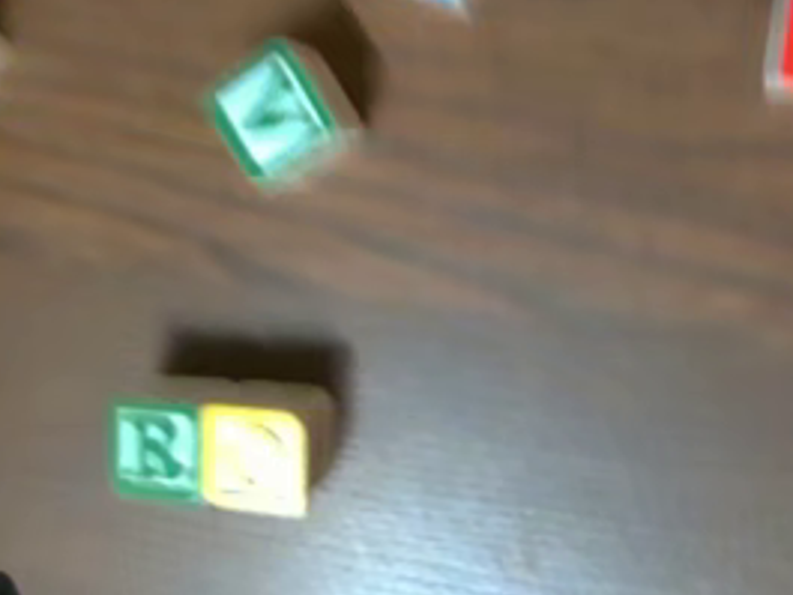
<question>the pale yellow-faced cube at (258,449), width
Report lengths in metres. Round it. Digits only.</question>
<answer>0.03</answer>
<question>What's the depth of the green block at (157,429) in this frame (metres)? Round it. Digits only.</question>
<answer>0.29</answer>
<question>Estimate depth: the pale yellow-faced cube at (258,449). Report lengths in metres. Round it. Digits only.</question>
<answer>0.28</answer>
